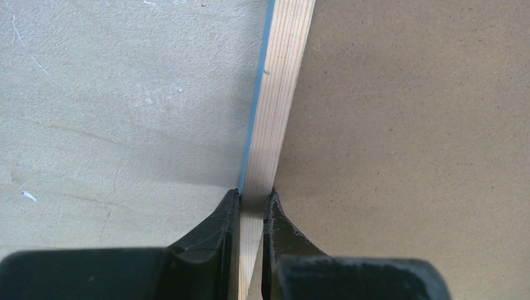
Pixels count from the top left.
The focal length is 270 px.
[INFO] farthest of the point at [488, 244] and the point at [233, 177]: The point at [488, 244].
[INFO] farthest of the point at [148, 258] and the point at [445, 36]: The point at [445, 36].
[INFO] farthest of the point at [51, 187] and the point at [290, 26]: The point at [51, 187].
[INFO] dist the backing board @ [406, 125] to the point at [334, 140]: 4 cm.
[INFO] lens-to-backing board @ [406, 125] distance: 14 cm.
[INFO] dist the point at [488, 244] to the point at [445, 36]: 17 cm.
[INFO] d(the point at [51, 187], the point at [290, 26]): 15 cm.
